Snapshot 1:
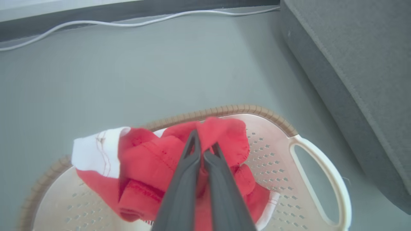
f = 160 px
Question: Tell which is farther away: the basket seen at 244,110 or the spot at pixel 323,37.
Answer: Farther: the spot at pixel 323,37

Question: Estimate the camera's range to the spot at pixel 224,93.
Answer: Around 38.5 centimeters.

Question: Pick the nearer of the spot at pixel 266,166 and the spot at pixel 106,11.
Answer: The spot at pixel 266,166 sits closer.

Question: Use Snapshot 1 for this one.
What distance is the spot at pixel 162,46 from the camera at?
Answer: Roughly 39.7 centimeters.

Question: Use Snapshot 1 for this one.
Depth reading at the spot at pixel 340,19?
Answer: 25.0 centimeters or so.

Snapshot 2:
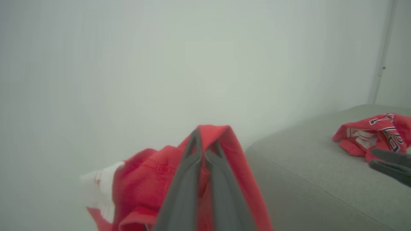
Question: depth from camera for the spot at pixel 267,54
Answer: The camera is 67.6 centimeters from the spot at pixel 267,54.

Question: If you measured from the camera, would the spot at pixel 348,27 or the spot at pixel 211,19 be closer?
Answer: Looks like the spot at pixel 211,19.

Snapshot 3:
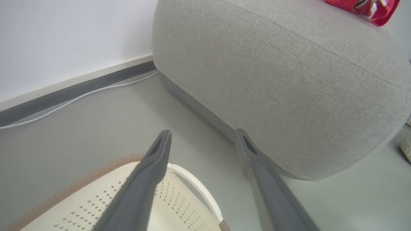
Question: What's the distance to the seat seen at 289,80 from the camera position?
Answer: That's 24.5 centimeters.

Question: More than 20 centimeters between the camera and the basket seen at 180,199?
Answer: yes

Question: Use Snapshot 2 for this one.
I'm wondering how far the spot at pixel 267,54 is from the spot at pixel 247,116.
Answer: I'd say 28.5 centimeters.

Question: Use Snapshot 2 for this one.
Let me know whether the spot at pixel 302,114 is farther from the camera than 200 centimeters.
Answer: no

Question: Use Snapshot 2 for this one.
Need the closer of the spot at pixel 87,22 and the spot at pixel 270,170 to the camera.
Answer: It's the spot at pixel 87,22.

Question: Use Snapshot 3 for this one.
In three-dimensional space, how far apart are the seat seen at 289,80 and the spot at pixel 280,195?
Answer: Around 22.9 centimeters, point to point.

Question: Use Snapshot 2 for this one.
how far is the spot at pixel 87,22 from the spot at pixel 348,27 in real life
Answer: I get 129.6 centimeters.

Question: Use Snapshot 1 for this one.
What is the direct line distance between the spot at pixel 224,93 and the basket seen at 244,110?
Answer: They're about 20.2 centimeters apart.

